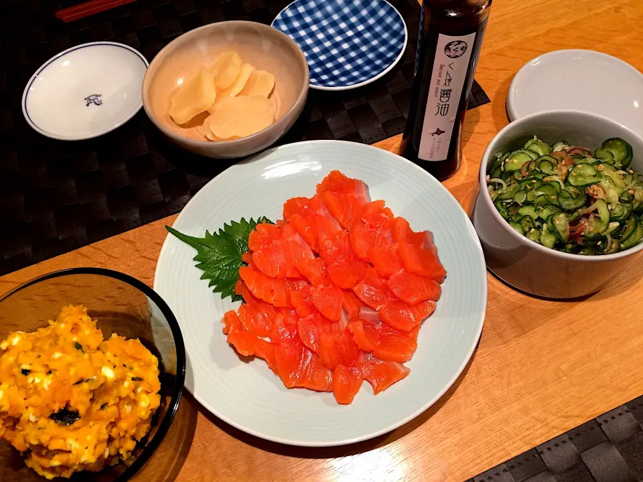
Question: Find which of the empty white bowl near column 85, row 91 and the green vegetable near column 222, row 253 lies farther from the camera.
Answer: the empty white bowl

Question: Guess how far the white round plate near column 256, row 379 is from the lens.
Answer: 45.0 cm

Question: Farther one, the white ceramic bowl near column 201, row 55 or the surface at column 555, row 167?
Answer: the white ceramic bowl near column 201, row 55

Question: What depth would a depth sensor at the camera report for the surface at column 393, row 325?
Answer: 45.3 cm

